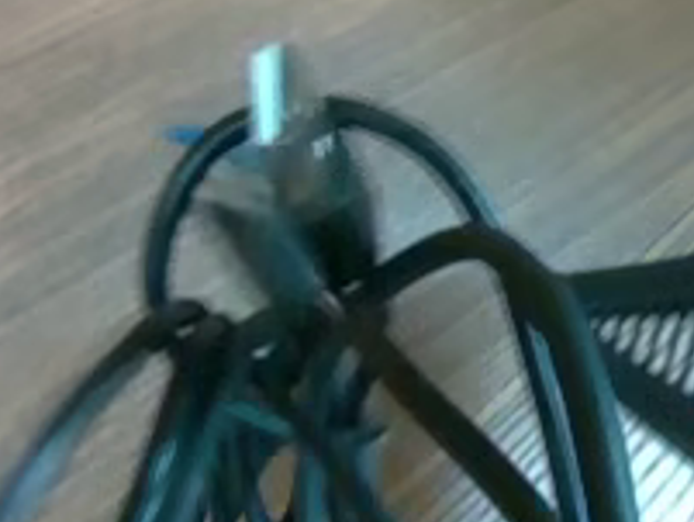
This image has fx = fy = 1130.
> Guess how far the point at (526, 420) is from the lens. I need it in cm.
~35.4 centimeters
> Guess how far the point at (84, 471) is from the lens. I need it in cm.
~29.7 centimeters
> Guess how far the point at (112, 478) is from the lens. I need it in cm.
~29.9 centimeters
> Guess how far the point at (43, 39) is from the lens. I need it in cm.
~32.1 centimeters
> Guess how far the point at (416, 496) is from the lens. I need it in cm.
~33.4 centimeters
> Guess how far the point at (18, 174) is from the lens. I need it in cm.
~31.0 centimeters
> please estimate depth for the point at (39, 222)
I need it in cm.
~30.9 centimeters
